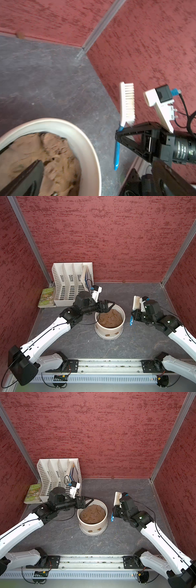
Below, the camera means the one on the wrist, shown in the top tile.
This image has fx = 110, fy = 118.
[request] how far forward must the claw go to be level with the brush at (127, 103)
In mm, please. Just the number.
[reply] 158
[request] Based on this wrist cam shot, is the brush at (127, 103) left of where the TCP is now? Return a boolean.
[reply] false
